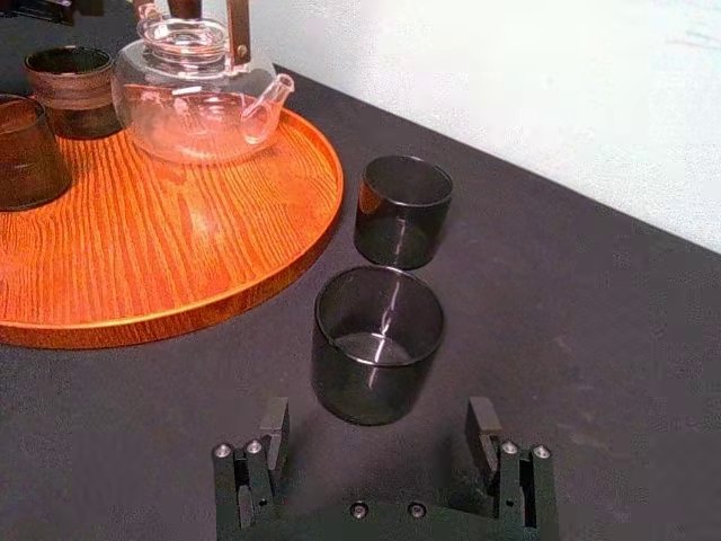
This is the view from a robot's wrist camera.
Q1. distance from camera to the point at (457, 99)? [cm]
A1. around 47.5 centimeters

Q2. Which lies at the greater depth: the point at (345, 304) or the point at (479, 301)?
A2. the point at (479, 301)

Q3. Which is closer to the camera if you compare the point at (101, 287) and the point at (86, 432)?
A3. the point at (86, 432)

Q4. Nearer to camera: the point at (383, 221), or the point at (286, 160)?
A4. the point at (383, 221)

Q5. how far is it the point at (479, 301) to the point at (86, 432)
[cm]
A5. around 24.6 centimeters

